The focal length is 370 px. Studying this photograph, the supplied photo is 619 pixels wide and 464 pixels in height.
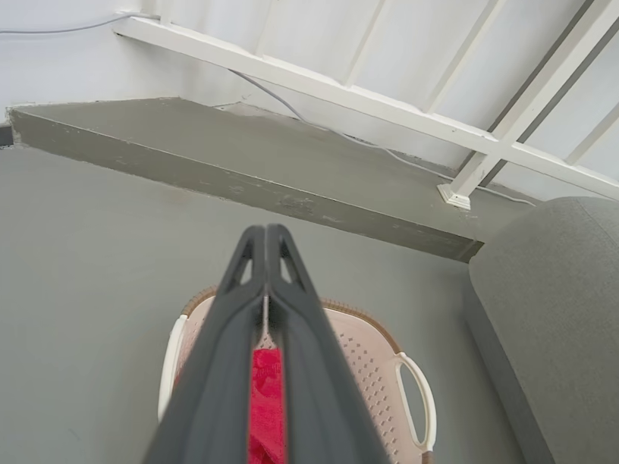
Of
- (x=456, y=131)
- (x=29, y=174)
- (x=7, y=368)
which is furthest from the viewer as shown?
(x=456, y=131)

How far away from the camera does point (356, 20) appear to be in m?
0.893

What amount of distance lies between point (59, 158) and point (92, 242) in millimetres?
229

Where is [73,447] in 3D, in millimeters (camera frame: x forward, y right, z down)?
(376, -259, 241)

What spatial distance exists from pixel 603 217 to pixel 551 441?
314 mm

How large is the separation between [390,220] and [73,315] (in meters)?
0.631

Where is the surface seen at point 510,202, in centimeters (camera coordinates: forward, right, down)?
(112.9, 56.2, -8.7)

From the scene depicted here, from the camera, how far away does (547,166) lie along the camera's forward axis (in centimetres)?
92.9

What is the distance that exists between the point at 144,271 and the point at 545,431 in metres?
0.604

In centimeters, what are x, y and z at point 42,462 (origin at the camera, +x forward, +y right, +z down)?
(35.3, -28.0, 24.8)

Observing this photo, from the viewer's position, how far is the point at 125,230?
23.74 inches

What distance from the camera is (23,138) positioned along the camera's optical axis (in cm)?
62.2

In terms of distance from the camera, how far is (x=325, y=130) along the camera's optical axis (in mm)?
1020

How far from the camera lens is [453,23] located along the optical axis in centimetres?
91.8

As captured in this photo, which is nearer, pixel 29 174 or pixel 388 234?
pixel 29 174

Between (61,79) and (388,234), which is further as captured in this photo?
(388,234)

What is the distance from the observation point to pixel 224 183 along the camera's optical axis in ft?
2.402

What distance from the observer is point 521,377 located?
57.8cm

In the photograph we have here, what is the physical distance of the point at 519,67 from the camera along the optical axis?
0.986 m

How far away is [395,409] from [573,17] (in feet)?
3.175

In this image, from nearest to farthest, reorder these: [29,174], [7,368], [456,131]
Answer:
[7,368]
[29,174]
[456,131]

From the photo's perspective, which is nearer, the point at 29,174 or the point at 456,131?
the point at 29,174

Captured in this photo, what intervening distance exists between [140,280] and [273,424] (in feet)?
1.001
